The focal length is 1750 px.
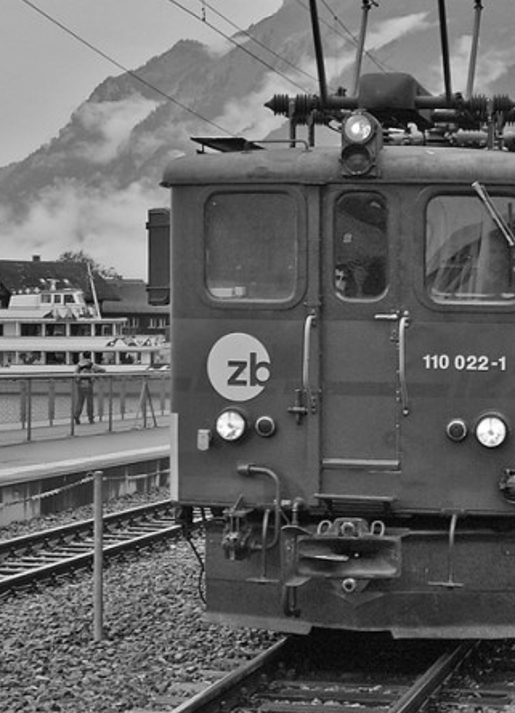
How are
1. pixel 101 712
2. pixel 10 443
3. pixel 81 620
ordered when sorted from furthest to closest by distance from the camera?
1. pixel 10 443
2. pixel 81 620
3. pixel 101 712

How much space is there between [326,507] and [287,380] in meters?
0.77

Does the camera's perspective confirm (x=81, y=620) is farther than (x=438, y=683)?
Yes

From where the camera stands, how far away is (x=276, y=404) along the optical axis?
34.0 feet

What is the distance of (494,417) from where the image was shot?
33.0 feet

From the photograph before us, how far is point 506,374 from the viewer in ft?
33.1

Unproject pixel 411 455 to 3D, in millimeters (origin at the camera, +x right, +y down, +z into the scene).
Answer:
(886, 569, 10152)

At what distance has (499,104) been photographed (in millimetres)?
11480

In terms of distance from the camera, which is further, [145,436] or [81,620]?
[145,436]

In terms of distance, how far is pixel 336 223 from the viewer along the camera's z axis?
1032 centimetres

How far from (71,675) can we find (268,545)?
4.78ft

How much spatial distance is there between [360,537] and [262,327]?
1.37 metres

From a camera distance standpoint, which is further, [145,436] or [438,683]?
[145,436]

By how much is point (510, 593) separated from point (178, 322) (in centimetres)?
252

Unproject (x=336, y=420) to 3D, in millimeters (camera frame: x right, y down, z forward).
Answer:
(457, 370, 10244)

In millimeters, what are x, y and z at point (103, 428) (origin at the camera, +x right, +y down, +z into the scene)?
(-2812, 1309, 32272)

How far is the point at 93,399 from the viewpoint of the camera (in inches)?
1296

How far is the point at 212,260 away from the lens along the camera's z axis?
10544mm

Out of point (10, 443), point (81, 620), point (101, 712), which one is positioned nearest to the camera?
point (101, 712)

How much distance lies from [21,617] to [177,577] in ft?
7.13

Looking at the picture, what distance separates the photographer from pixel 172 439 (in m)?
10.6

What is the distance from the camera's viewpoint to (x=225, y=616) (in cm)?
1039

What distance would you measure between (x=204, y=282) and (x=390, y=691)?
2.61m
